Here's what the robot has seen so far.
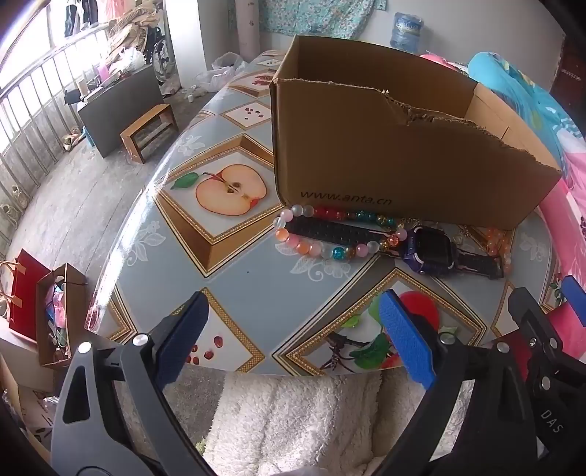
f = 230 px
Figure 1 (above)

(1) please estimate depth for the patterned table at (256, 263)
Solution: 17.0 cm
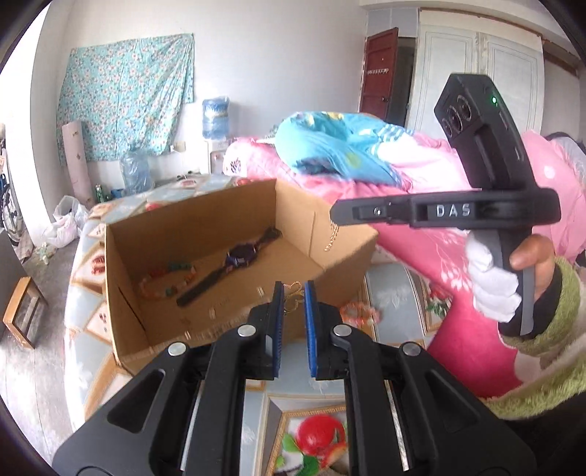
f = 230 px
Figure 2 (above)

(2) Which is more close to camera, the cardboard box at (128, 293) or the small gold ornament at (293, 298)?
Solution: The small gold ornament
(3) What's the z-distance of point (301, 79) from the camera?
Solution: 217.1 cm
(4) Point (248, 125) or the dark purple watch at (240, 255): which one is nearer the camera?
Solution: The dark purple watch at (240, 255)
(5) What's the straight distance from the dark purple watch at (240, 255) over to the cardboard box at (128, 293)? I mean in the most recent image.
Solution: 18.8 cm
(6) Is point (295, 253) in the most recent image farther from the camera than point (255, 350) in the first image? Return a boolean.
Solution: True
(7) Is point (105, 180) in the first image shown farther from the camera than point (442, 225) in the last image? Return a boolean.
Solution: True
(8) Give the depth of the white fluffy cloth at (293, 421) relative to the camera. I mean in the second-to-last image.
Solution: 11.9 cm
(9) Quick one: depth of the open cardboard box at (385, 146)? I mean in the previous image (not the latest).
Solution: 12.8 cm
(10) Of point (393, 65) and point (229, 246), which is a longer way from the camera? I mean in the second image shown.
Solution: Point (393, 65)
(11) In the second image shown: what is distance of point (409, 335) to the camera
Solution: 26.2 cm
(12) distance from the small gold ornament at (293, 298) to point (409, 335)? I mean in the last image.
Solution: 19.6 cm
